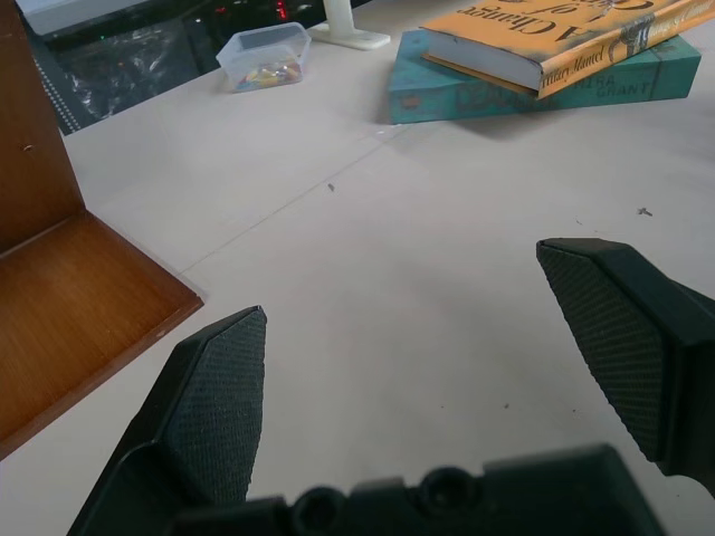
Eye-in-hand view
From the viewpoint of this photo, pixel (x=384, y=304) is 244 millimeters away.
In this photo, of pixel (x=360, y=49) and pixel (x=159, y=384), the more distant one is pixel (x=360, y=49).
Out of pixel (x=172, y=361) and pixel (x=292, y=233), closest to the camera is pixel (x=172, y=361).
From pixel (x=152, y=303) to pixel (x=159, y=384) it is 247 millimeters.
